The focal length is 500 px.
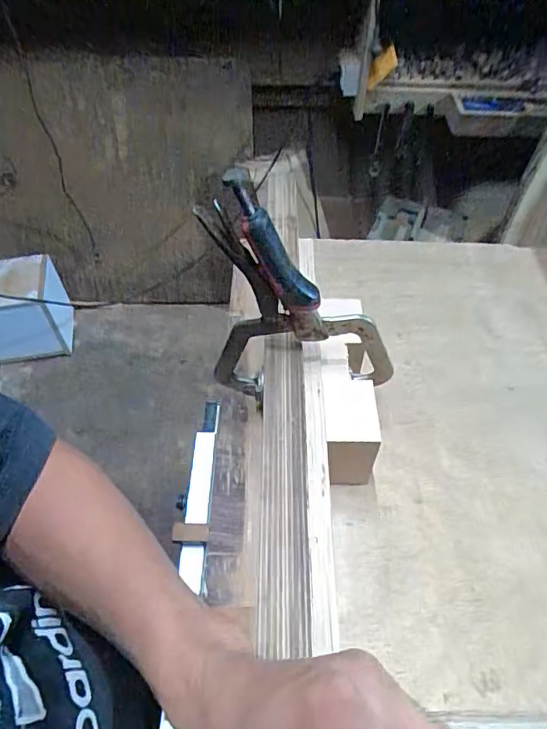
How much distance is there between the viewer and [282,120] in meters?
1.621

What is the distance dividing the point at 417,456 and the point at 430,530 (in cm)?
7.6

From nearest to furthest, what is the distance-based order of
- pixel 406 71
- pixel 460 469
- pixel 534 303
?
pixel 460 469
pixel 534 303
pixel 406 71

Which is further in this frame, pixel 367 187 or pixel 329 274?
pixel 367 187

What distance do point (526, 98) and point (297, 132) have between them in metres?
0.678

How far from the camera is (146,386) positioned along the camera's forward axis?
1.682 meters

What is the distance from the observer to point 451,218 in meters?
1.695

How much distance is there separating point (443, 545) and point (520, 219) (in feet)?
4.542

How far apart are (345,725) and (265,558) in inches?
6.43

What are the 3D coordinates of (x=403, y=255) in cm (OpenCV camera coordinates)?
(18.0, -15.1, 68.9)

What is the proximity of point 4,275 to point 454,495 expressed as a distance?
167.7 cm

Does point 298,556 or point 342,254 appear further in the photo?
point 342,254

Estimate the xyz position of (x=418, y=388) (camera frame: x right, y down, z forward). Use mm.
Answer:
(164, 27, 563)

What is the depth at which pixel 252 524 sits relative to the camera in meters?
0.460

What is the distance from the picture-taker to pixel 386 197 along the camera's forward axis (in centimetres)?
170.2

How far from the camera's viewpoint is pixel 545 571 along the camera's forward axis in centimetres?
44.6

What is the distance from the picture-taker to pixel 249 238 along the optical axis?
36.6cm

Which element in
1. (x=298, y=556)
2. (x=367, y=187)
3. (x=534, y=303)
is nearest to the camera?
(x=298, y=556)

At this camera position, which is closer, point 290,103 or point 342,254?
point 342,254

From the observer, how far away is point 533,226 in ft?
5.028

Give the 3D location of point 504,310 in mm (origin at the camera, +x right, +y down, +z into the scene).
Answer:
(300, -71, 651)

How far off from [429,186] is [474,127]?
0.223 meters

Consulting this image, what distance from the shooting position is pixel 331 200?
1746 millimetres
